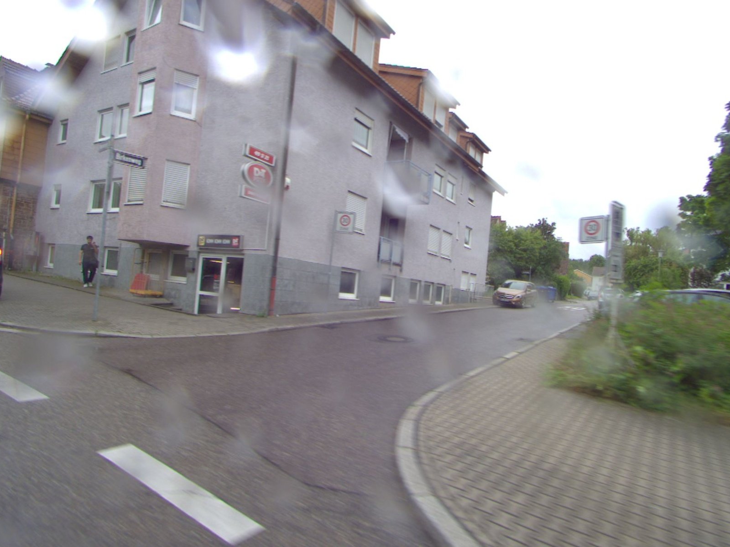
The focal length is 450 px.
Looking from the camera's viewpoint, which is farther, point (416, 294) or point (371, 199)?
point (416, 294)

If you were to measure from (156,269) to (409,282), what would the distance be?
9.83 metres

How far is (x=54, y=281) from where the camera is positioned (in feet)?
56.1

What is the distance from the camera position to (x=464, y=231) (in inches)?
1112

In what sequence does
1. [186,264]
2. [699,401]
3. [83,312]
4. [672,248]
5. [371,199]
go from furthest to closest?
[672,248] → [371,199] → [186,264] → [83,312] → [699,401]

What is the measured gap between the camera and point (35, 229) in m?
20.9

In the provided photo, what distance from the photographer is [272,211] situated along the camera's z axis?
12610 millimetres

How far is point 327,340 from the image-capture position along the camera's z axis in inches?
394

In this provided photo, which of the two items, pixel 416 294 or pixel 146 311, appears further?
pixel 416 294

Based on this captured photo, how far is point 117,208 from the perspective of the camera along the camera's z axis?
17.3m

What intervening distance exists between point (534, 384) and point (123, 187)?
14.0m

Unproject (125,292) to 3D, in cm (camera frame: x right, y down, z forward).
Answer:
(-839, 65, 1587)

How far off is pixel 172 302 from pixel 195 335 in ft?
20.3

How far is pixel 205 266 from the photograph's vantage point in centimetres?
1447

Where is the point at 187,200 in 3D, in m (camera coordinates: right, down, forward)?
(-5.63, -2.24, 14.46)

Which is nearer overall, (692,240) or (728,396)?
(728,396)

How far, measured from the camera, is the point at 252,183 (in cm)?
1201

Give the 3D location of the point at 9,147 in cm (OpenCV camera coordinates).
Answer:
(-1534, -520, 1976)

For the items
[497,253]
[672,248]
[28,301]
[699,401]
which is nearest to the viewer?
[699,401]

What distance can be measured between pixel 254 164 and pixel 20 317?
242 inches

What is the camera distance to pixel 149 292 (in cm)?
1485

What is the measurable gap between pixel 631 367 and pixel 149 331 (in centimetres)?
881

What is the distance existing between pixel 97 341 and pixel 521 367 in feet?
24.9
